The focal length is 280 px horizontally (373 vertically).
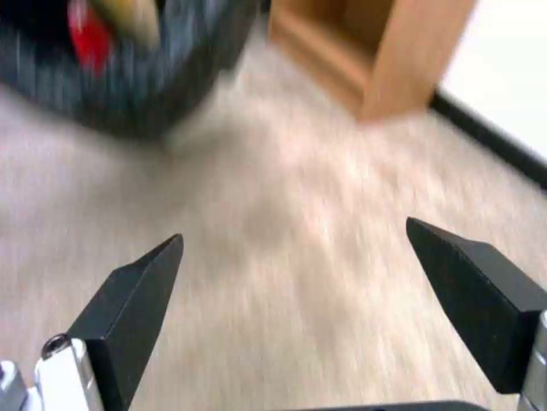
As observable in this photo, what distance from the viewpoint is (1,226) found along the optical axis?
27.9 centimetres

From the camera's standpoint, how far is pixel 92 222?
30.5cm

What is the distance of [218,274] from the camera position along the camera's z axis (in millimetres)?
303

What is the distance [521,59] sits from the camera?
2.150ft

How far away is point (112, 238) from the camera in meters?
0.299

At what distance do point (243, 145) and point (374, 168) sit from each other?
233mm

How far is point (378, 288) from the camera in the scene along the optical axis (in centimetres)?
34.1

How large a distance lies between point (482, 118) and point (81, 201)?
88.4 centimetres

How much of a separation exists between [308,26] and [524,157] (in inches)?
23.21

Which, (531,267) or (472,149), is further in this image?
(472,149)

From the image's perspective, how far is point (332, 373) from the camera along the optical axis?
10.50 inches

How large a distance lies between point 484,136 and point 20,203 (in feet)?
3.065

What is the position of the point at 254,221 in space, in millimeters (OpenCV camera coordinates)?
(-24, 18, 360)

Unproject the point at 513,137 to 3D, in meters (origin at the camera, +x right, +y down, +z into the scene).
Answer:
(0.590, -0.120, 0.685)

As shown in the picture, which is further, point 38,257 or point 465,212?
point 465,212

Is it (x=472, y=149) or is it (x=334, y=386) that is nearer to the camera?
(x=334, y=386)

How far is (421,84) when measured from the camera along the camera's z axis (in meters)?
0.753
